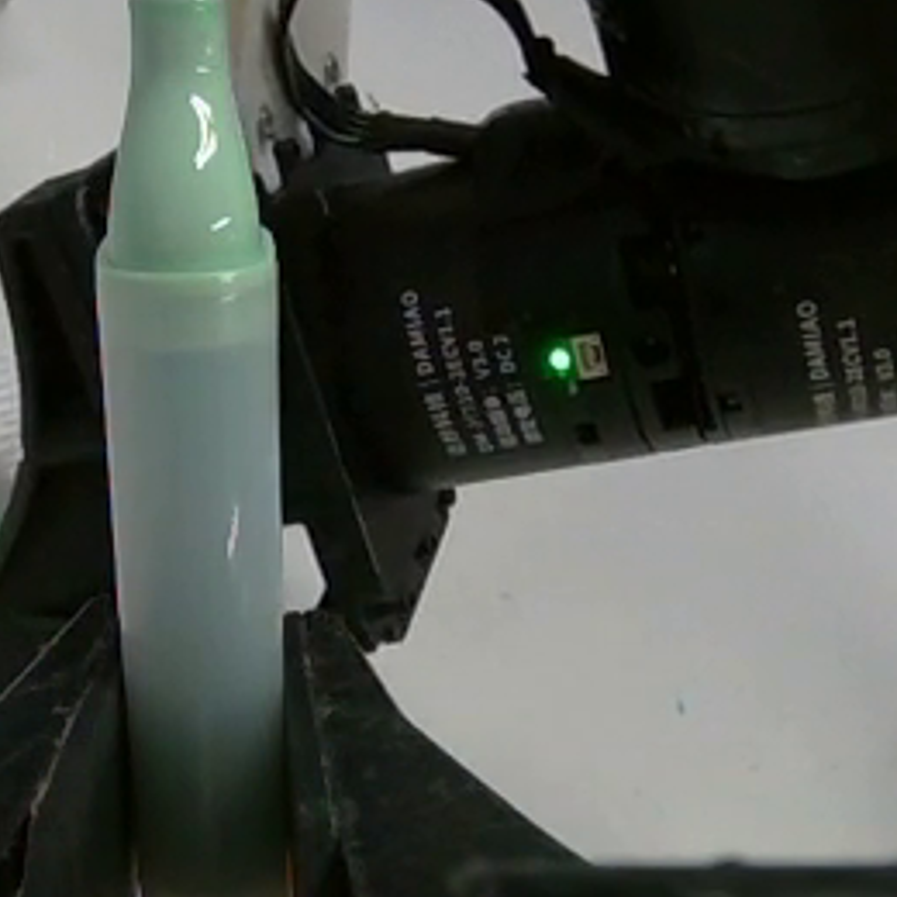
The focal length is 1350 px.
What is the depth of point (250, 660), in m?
0.114
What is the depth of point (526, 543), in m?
0.399
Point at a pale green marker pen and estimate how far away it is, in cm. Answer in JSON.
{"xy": [191, 432], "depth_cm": 10.5}
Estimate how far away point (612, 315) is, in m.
0.205
